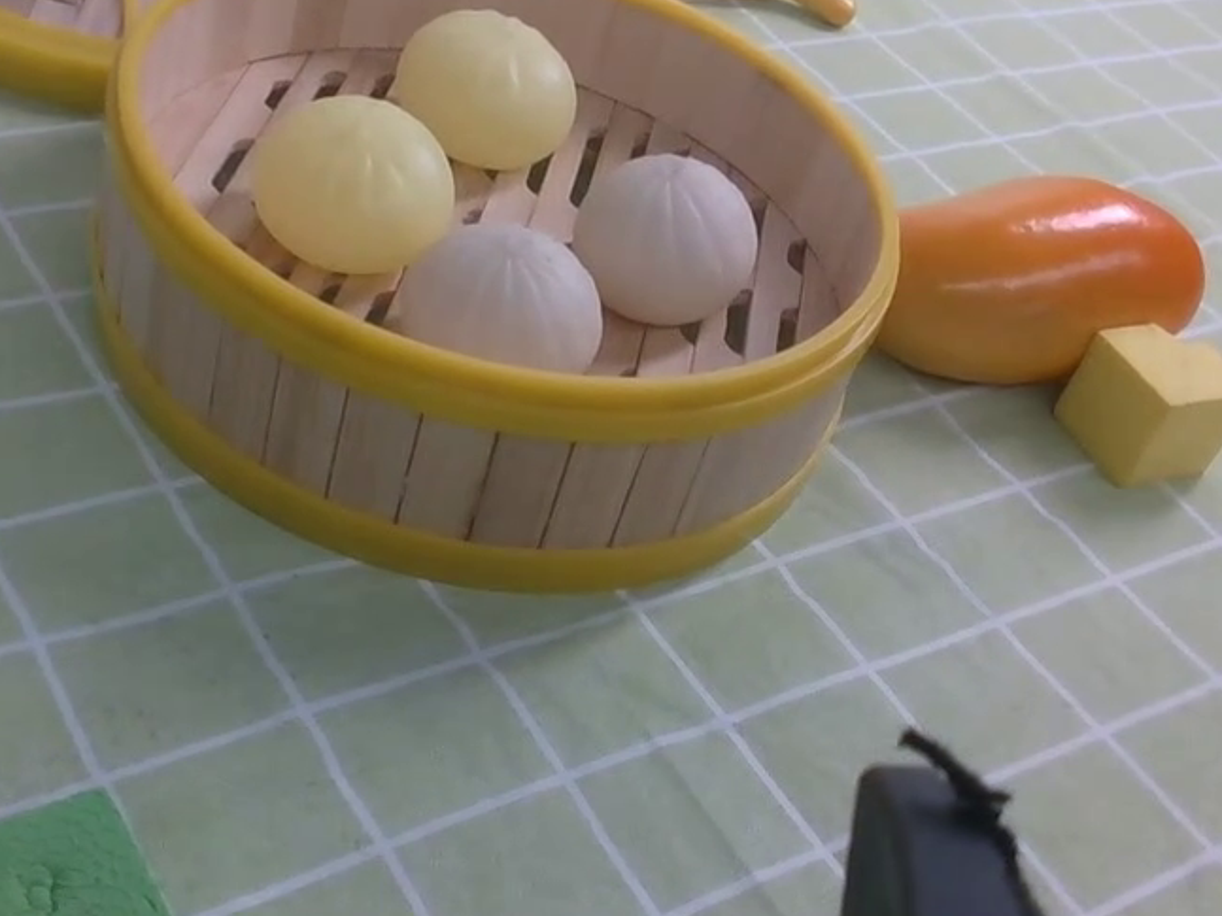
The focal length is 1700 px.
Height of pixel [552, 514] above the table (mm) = 24
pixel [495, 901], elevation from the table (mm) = 0
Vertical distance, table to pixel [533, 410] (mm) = 57
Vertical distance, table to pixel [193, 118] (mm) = 32
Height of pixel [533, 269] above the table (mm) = 61
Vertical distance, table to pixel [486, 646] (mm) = 0
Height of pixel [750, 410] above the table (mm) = 53
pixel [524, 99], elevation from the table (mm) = 47
